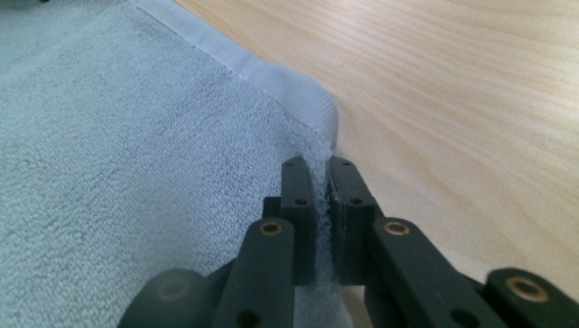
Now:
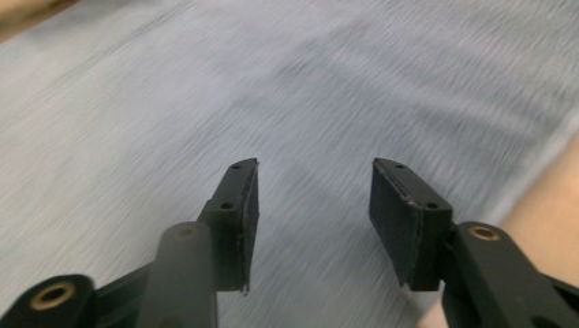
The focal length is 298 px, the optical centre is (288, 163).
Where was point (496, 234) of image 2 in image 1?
on the gripper
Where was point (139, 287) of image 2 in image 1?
on the gripper
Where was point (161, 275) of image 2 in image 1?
on the gripper
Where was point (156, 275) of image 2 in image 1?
on the gripper
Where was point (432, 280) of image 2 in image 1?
on the gripper
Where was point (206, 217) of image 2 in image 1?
on the gripper
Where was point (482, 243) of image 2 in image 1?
on the gripper
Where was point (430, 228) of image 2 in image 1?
on the gripper
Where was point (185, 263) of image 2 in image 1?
on the gripper
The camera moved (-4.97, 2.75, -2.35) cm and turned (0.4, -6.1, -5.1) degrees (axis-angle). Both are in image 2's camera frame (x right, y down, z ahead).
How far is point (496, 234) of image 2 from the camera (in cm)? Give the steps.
Same point in image 1: it moves with the camera, so can't triangulate
Depth by eye ~ 6.6 cm
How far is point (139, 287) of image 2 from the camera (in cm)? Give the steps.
Same point in image 1: it moves with the camera, so can't triangulate
Depth by eye ~ 6.3 cm
